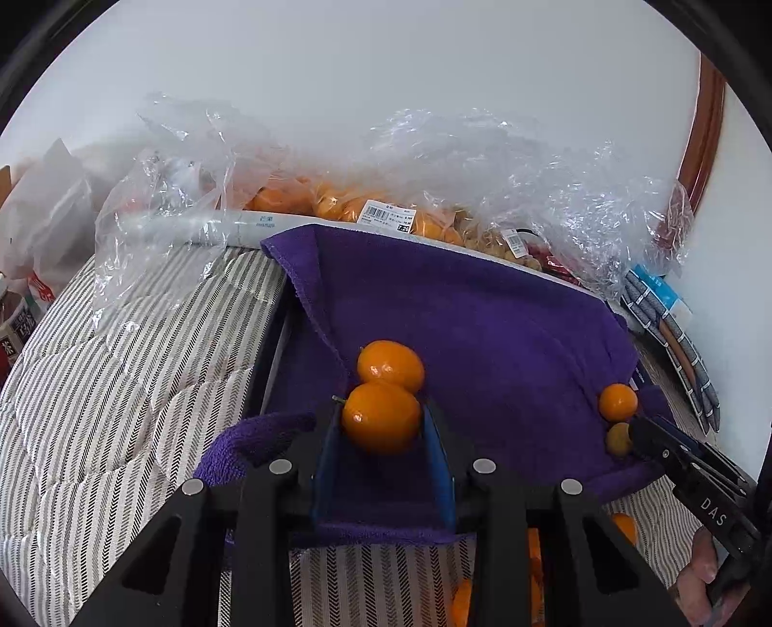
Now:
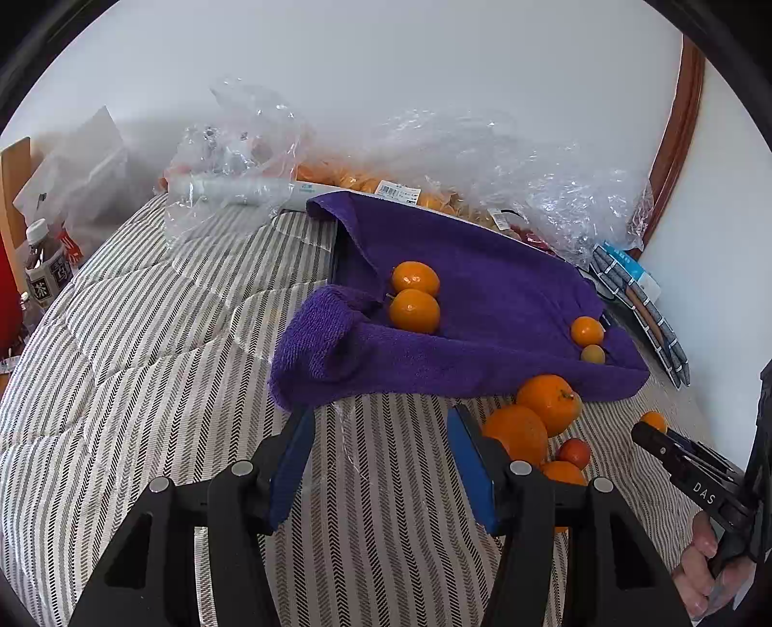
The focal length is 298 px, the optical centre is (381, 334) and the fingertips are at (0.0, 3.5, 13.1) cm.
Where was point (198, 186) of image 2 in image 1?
[136, 231]
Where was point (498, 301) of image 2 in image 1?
[511, 371]
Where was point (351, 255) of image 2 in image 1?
[305, 327]
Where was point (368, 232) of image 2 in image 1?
[338, 284]
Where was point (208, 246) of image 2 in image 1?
[145, 311]
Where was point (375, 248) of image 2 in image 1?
[346, 306]
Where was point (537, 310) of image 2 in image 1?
[559, 376]
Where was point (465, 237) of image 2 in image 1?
[470, 277]
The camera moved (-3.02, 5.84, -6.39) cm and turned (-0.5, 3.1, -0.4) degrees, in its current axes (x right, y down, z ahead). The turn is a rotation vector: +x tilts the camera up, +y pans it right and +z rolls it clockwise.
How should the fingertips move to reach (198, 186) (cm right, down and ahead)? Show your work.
Match in image 1: (136, 231)
Lens distortion: too large to triangulate
Estimated depth ≈ 19.6 cm
Right of the camera ≈ -15.7 cm
Down from the camera ≈ -12.7 cm
Offset = (right, down, depth) - fingertips = (-15.7, -12.7, 19.6) - (0.0, 3.5, 13.1) = (-15.7, -16.2, 6.5) cm
Would closing now pinch that exact spot? no
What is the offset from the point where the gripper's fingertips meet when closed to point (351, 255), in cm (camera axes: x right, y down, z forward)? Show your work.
Match in image 1: (305, 327)
Lens distortion: small
Corrected for the turn = (305, 327) rotated by (0.5, -3.1, 0.4) degrees = (288, 324)
Parallax in y = 324 - 255 = 69 px
Pixels from centre = 324 - 334 = -10 px
Depth = (focal length × move down - pixels from centre × move ahead) / parallax = (298 × 5.84 - (-10) × (-6.39)) / 69 = (1740.32 - 63.9) / 69 = 1676.42 / 69 = 24.3 cm
Right of the camera ≈ -2.5 cm
Down from the camera ≈ -6.6 cm
Offset = (right, down, depth) - fingertips = (-2.5, -6.6, 24.3) - (0.0, 3.5, 13.1) = (-2.5, -10.1, 11.2) cm
Would closing now pinch that exact spot? no
